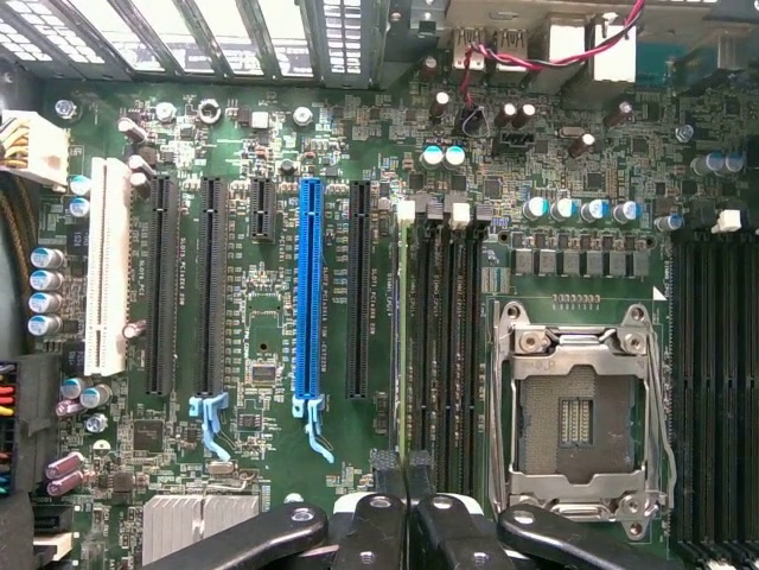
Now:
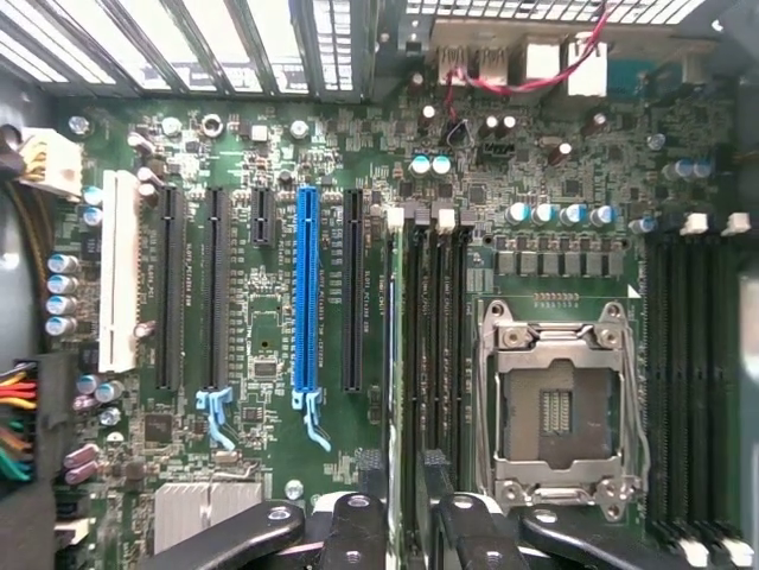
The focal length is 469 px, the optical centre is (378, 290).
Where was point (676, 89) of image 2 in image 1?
[709, 76]
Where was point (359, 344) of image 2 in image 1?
[365, 348]
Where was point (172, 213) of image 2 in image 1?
[165, 204]
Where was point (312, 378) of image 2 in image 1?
[314, 383]
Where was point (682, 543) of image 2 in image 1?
[711, 564]
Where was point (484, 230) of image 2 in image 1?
[500, 227]
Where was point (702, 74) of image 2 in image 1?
[737, 60]
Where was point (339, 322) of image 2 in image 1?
[344, 323]
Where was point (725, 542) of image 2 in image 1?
[756, 563]
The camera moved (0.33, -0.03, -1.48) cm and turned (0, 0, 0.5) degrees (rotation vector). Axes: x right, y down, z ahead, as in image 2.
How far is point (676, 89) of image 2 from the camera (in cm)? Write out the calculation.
Match in image 1: (709, 76)
Lens distortion: small
Without the rotation = (709, 76) rotated by (0, 0, -0.5) degrees = (707, 73)
Shift in x = 707 - 676 = 31 px
Pixels from centre = 707 - 378 = 329 px
Depth = (focal length · move right - pixels from centre · move ahead) / shift = (469 · 0.33 - 329 · (-1.48)) / 31 = (154.77 - (-486.92)) / 31 = 641.69 / 31 = 20.7 cm
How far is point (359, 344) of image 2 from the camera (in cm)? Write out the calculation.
Match in image 1: (365, 348)
Lens distortion: small
Without the rotation = (365, 348) rotated by (0, 0, -0.5) degrees = (366, 348)
Shift in x = 366 - 359 = 7 px, too small to triangulate
Depth by eye ≈ 21.1 cm
